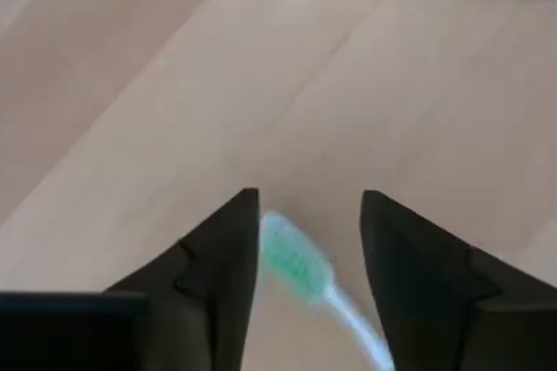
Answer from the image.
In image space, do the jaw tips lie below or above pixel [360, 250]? Above.
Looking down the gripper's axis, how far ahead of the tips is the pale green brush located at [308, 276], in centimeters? Around 2.8 centimetres.
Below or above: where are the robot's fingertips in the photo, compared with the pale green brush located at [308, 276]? Above.
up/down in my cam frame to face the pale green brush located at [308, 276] Down.
